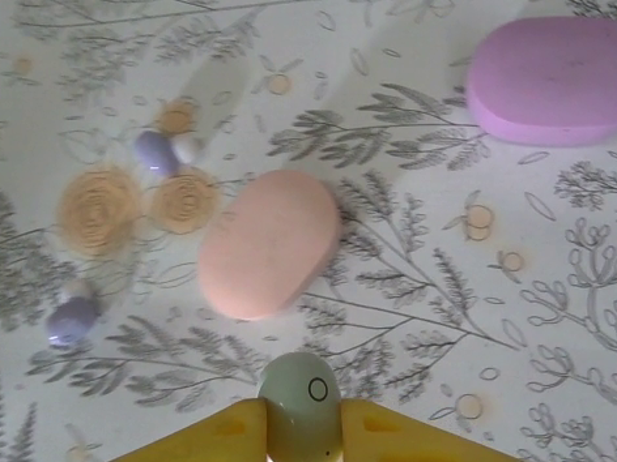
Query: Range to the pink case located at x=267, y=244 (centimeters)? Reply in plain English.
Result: The distance between the lens and the pink case located at x=267, y=244 is 18.1 cm.
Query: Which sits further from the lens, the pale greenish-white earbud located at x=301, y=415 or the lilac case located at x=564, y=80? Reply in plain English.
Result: Between the pale greenish-white earbud located at x=301, y=415 and the lilac case located at x=564, y=80, the one that lies farther from the camera is the lilac case.
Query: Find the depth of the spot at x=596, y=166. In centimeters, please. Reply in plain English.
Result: From the lens, the spot at x=596, y=166 is about 18.9 cm away.
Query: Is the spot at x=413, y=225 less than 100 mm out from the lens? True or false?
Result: false
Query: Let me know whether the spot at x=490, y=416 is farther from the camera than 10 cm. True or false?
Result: true
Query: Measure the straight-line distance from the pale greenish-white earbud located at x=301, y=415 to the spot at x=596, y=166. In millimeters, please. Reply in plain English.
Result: The real-world distance between the pale greenish-white earbud located at x=301, y=415 and the spot at x=596, y=166 is approximately 158 mm.
